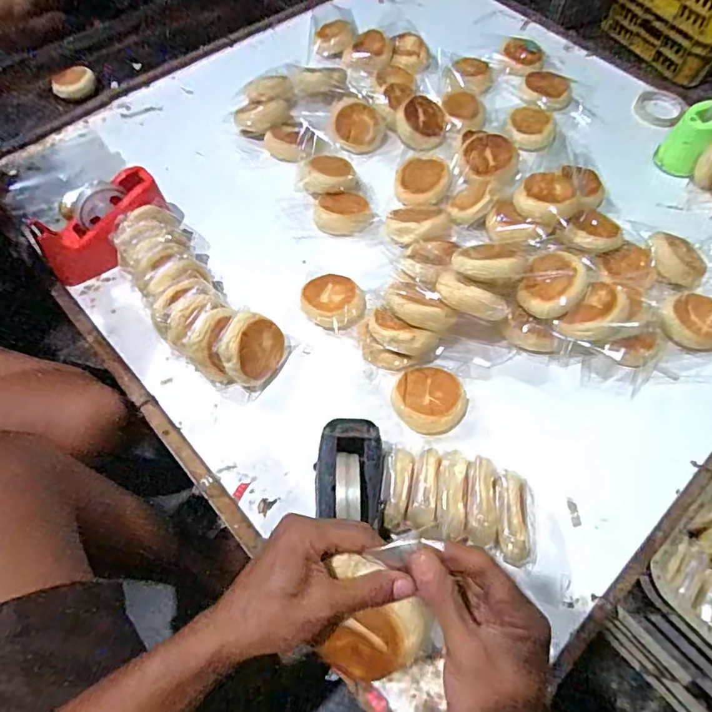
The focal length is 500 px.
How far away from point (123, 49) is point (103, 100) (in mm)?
613

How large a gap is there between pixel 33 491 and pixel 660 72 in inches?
78.65

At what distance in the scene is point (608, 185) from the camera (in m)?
0.95

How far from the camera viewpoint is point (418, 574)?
1.108 ft

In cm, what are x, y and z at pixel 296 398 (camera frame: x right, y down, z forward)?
(-8.5, 6.0, 70.9)

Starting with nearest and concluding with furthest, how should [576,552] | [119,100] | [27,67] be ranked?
[576,552] → [119,100] → [27,67]

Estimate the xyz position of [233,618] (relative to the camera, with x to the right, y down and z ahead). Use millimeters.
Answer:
(-79, 168, 319)

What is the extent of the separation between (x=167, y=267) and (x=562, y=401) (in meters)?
0.59

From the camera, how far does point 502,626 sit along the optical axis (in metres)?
0.32

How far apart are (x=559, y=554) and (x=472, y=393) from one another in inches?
9.02

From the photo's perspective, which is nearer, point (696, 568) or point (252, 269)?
point (696, 568)

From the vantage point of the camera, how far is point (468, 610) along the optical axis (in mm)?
323

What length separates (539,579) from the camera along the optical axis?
58.5cm

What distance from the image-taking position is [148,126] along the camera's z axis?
981 millimetres

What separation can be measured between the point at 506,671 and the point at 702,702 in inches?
25.00

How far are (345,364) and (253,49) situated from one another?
0.81m

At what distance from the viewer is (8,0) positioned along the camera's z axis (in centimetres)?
118.5

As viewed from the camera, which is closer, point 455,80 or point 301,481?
point 301,481

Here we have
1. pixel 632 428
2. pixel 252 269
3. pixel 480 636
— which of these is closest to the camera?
pixel 480 636

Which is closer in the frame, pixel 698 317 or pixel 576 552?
pixel 576 552

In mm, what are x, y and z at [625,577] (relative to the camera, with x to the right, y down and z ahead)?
(322, 264, 591)

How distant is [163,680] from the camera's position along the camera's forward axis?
30.5 centimetres

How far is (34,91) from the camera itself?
1272 millimetres
